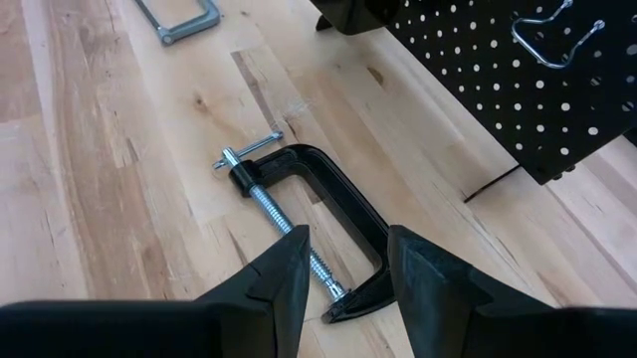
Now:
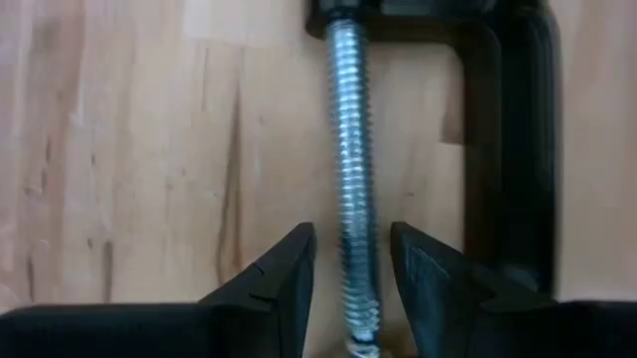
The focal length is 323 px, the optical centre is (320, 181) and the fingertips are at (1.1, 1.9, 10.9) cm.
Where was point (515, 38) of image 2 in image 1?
[311, 160]
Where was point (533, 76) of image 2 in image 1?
[325, 166]
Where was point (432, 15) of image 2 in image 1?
[280, 169]
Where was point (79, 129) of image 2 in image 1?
[174, 281]
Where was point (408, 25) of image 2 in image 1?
[275, 176]
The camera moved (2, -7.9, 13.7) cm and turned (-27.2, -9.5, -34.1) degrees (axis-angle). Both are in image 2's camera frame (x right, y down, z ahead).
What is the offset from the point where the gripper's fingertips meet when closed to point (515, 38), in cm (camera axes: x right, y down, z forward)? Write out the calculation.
Match in image 1: (311, 160)
Lens distortion: small
Without the rotation = (311, 160) rotated by (27.2, 9.5, 34.1) degrees = (432, 12)
Parallax in x = 432 - 515 = -83 px
Pixels from centre = 432 - 320 = 112 px
Depth = (focal length * move right - pixels from centre * move ahead) / parallax = (323 * 2 - 112 * 13.7) / (-83) = (646 - 1534.4) / (-83) = -888.4 / (-83) = 10.7 cm
Right of the camera = (x - centre x) * depth / focal length = (515 - 320) * 10.7 / 323 = 6.5 cm
Down from the camera = (y - centre y) * depth / focal length = (38 - 181) * 10.7 / 323 = -4.7 cm
Offset = (right, down, depth) - fingertips = (6.5, -4.7, 10.7) - (1.1, 1.9, 10.9) = (5.4, -6.6, -0.2) cm
Between the fingers? no
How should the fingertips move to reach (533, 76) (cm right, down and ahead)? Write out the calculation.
Match in image 1: (325, 166)
Lens distortion: small
Without the rotation = (325, 166) rotated by (27.2, 9.5, 34.1) degrees = (440, 28)
Parallax in x = 440 - 533 = -93 px
Pixels from centre = 440 - 320 = 120 px
Depth = (focal length * move right - pixels from centre * move ahead) / parallax = (323 * 2 - 120 * 13.7) / (-93) = (646 - 1644) / (-93) = -998 / (-93) = 10.7 cm
Right of the camera = (x - centre x) * depth / focal length = (533 - 320) * 10.7 / 323 = 7.1 cm
Down from the camera = (y - centre y) * depth / focal length = (76 - 181) * 10.7 / 323 = -3.5 cm
Offset = (right, down, depth) - fingertips = (7.1, -3.5, 10.7) - (1.1, 1.9, 10.9) = (6.0, -5.4, -0.2) cm
Between the fingers? no
